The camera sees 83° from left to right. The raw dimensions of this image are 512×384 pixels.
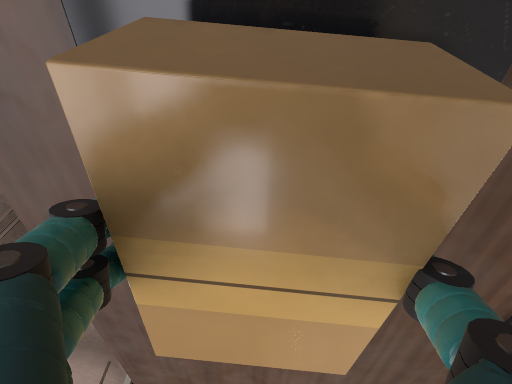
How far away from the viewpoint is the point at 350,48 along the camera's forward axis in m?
0.091

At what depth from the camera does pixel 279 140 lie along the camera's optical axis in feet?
0.235

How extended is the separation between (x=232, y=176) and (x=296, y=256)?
0.039 m

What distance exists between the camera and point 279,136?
71 mm

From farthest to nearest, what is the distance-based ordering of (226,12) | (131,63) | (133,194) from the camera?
(226,12) → (133,194) → (131,63)

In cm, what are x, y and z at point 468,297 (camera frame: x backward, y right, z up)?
(-8.5, 6.3, -3.1)

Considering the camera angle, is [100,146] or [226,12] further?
[226,12]

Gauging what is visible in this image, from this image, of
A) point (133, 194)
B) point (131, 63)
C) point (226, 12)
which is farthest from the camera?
point (226, 12)

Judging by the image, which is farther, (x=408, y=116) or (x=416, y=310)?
(x=416, y=310)

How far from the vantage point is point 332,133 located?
0.069m

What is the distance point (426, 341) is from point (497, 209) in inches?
8.70

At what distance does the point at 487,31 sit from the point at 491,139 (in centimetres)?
10.4

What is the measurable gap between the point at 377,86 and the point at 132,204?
75 millimetres

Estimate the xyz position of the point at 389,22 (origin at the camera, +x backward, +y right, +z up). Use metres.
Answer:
(-0.133, 0.062, 0.078)

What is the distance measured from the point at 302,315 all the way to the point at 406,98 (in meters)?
0.097

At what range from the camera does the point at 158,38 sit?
0.085 meters

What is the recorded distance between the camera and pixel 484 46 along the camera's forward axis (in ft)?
0.449

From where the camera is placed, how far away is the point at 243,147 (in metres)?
0.074

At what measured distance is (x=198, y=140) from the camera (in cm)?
7.3

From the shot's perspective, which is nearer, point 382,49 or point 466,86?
point 466,86

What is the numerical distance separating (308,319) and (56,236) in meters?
0.101

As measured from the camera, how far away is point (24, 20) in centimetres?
15.8

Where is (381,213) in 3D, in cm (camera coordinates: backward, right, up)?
(-8.5, 3.7, -0.6)
